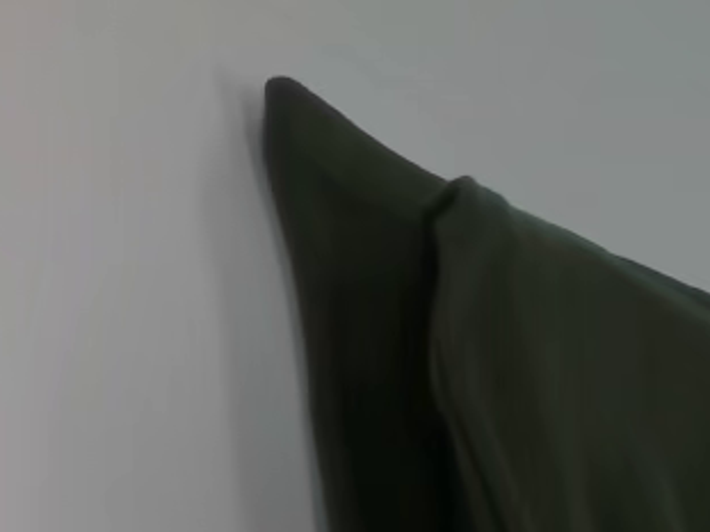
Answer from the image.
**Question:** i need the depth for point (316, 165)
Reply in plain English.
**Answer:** Point (316, 165) has a depth from the camera of 0.291 meters.

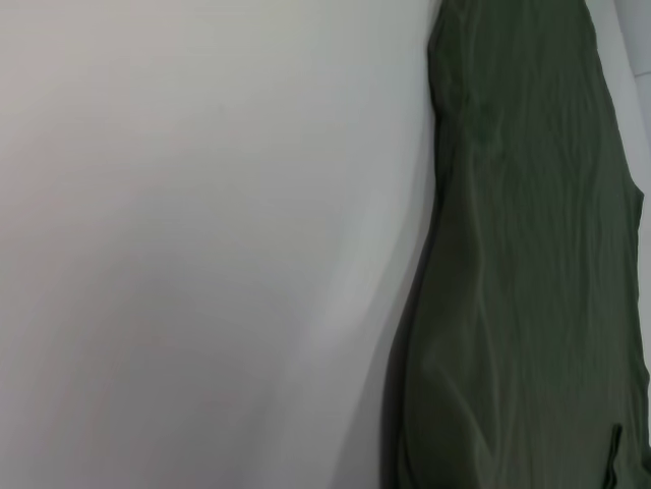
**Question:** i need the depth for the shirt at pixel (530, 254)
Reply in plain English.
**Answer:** The shirt at pixel (530, 254) has a depth from the camera of 0.373 meters.

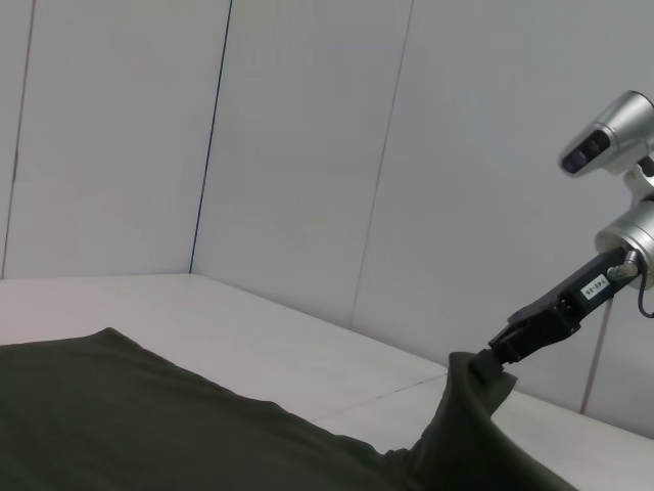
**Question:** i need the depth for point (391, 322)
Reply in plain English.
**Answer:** Point (391, 322) has a depth from the camera of 0.978 meters.

